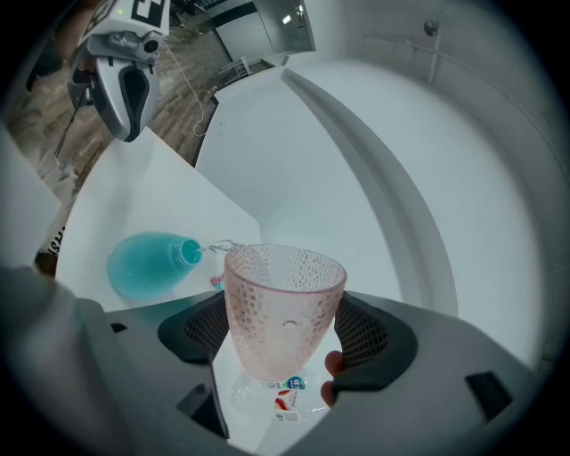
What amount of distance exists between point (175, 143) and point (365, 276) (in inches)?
77.47

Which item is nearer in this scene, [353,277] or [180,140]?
[353,277]

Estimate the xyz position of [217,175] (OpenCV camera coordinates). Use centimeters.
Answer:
(-54.6, -42.8, 102.0)

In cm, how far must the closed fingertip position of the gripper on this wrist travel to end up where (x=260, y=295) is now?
5.5

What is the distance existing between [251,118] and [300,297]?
178.2cm

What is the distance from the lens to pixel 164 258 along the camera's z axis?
90 mm

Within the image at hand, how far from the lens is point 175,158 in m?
0.248

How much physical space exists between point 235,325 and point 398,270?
0.674 metres

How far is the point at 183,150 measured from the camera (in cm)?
118.7

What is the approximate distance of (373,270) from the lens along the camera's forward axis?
0.499 metres

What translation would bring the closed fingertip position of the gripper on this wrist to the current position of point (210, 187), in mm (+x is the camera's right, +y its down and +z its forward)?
(-208, -168, 257)

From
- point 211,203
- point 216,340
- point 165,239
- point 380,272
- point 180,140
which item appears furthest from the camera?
point 180,140

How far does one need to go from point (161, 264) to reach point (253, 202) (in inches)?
29.18

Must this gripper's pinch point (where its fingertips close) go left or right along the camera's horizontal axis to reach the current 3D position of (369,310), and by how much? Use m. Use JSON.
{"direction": "right", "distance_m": 0.050}

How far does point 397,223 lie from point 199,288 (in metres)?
0.787

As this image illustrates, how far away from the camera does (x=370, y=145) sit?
0.640 meters

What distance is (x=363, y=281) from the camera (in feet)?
1.626

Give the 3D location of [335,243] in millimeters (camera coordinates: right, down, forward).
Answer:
(238, 79, 589)

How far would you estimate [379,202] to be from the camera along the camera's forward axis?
0.589 meters

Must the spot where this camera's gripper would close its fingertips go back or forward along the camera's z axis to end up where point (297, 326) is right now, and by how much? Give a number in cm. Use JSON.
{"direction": "back", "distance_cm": 4.6}

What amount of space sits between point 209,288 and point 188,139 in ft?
6.101

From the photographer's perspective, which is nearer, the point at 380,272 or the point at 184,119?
the point at 380,272

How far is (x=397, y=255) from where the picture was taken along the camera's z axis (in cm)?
48.6

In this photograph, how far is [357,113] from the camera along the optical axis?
25.24 inches

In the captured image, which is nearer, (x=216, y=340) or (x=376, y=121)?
(x=216, y=340)

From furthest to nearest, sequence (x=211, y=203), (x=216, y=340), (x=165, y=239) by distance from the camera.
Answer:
(x=211, y=203)
(x=165, y=239)
(x=216, y=340)

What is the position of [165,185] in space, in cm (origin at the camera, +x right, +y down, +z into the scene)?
(-23.7, -8.2, 21.3)
